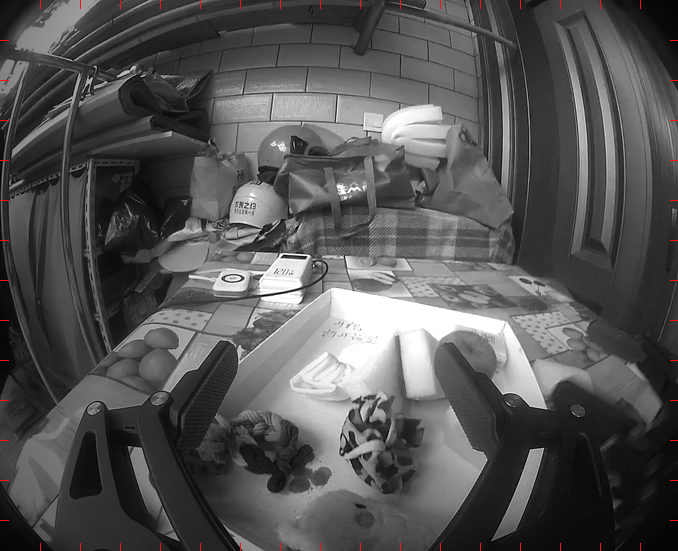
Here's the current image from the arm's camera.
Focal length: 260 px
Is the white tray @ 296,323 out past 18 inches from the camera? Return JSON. {"answer": false}
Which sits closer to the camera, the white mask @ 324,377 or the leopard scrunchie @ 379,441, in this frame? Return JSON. {"answer": "leopard scrunchie"}
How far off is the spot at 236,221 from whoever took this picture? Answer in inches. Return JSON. {"answer_in": 32}
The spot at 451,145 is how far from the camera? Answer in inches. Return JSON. {"answer_in": 27}
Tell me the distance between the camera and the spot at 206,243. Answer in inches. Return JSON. {"answer_in": 29}
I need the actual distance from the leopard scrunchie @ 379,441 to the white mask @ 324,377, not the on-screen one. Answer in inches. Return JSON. {"answer_in": 3}
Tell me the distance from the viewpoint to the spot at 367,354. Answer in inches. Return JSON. {"answer_in": 8}
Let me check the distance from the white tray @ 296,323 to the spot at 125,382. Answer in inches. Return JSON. {"answer_in": 8}
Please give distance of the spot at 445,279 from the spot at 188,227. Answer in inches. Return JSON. {"answer_in": 31}
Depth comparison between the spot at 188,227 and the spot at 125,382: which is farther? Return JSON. {"answer": "spot at 188,227"}
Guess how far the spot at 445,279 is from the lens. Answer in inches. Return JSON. {"answer_in": 21}
